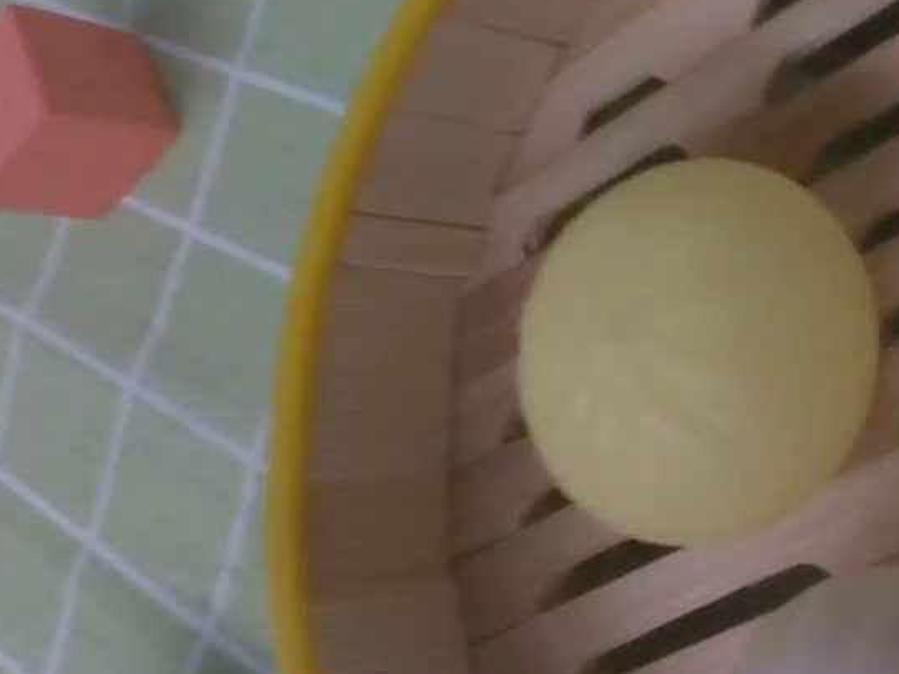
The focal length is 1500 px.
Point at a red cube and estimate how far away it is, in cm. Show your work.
Location: (48, 102)
Endpoints: (45, 215), (69, 17)
Span in the image = sqrt((69 - 45)^2 + (215 - 17)^2) = 199 px
True span ≈ 4.6 cm
Depth = focal length * true span / span in the image = 1500 * 4.6 / 199 = 34.7 cm
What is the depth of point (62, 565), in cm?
35.4
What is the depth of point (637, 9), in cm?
24.5
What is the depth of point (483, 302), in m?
0.255
